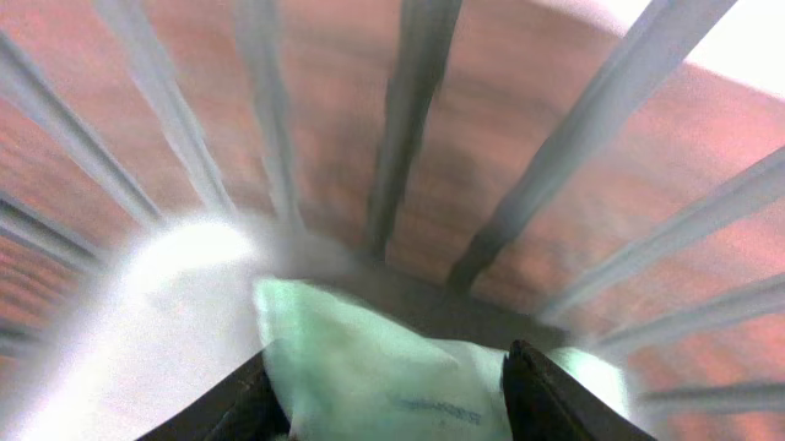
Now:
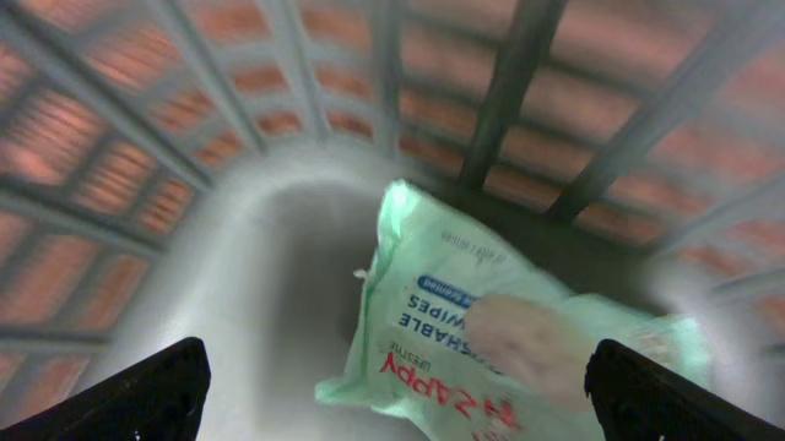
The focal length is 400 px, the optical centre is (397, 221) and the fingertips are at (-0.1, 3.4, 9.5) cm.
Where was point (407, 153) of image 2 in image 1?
[307, 224]
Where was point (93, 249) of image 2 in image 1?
out of view
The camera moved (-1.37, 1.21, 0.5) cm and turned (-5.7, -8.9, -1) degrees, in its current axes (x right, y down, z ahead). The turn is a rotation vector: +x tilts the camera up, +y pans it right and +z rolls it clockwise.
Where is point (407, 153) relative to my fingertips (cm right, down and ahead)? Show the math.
Same point in image 1: (307, 224)
Lens distortion: small
Corrected for the turn = (307, 224) rotated by (5.7, 8.9, 1) degrees = (371, 183)
Parallax in x = 371 − 407 = -36 px
Pixels from centre = 371 − 397 = -26 px
Depth = (focal length × move right − pixels from centre × move ahead) ÷ parallax = (400 × (-1.37) − (-26) × 0.5) ÷ (-36) = (-548 − (-13)) ÷ (-36) = -535 ÷ (-36) = 14.9 cm
Right of the camera = (x − centre x) × depth ÷ focal length = (407 − 397) × 14.9 ÷ 400 = 0.4 cm
Down from the camera = (y − centre y) × depth ÷ focal length = (153 − 221) × 14.9 ÷ 400 = -2.5 cm
Offset = (right, down, depth) − fingertips = (0.4, -2.5, 14.9) − (-0.1, 3.4, 9.5) = (0.5, -5.9, 5.4) cm
Is that point where the fingertips would close? no
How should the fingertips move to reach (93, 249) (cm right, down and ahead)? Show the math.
Same point in image 1: out of view, so can't triangulate
Depth by eye ≈ 12.0 cm
Right of the camera = (x − centre x) × depth ÷ focal length = (93 − 397) × 12.0 ÷ 400 = -9.1 cm
Down from the camera = (y − centre y) × depth ÷ focal length = (249 − 221) × 12.0 ÷ 400 = 0.8 cm
Offset = (right, down, depth) − fingertips = (-9.1, 0.8, 12.0) − (-0.1, 3.4, 9.5) = (-9.0, -2.6, 2.5) cm
Is that point where the fingertips would close? no
